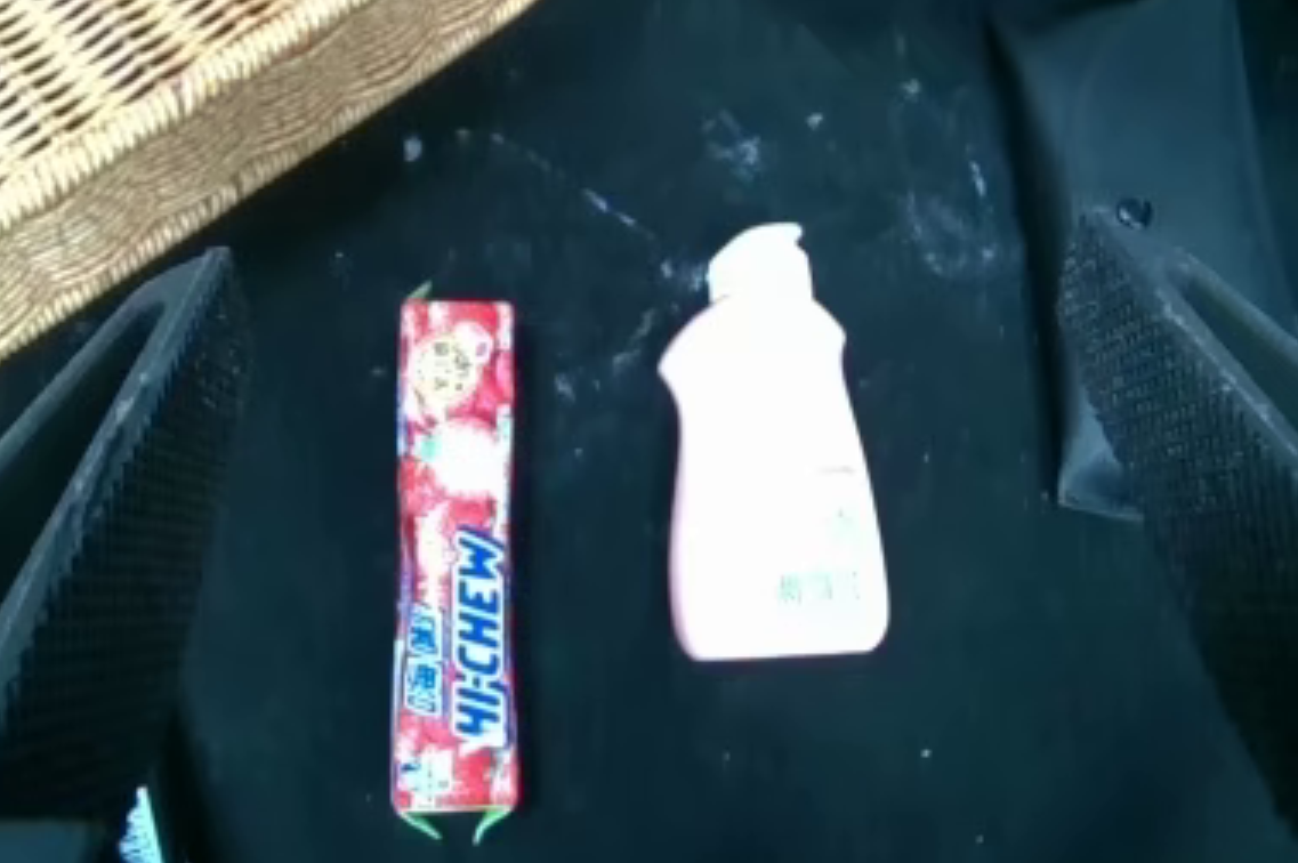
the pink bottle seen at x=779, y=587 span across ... 1.8 in
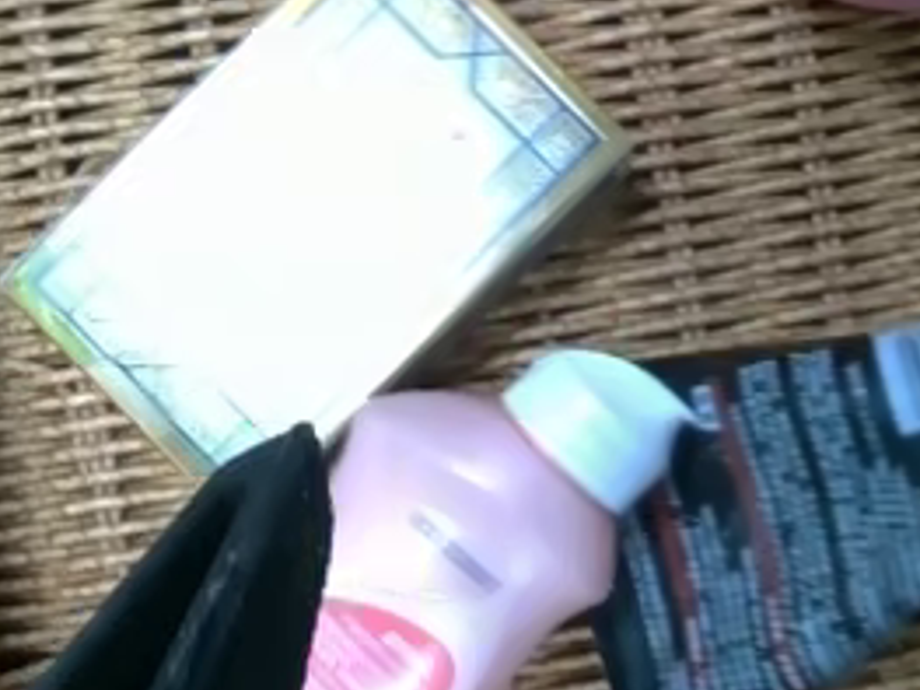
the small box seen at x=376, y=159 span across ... 2.4 in
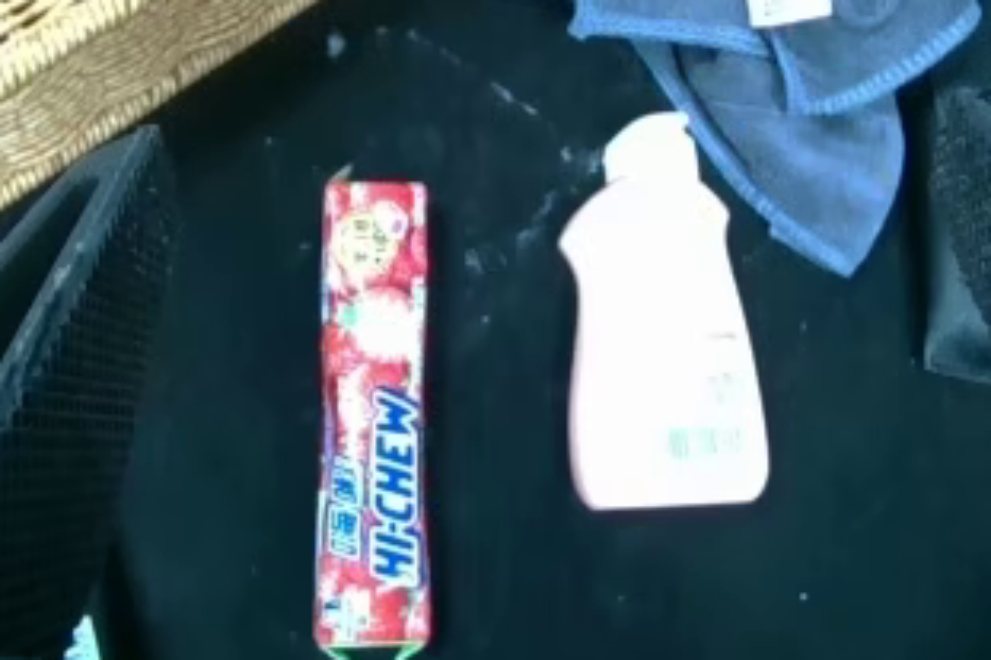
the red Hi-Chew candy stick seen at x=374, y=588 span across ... 1.1 in
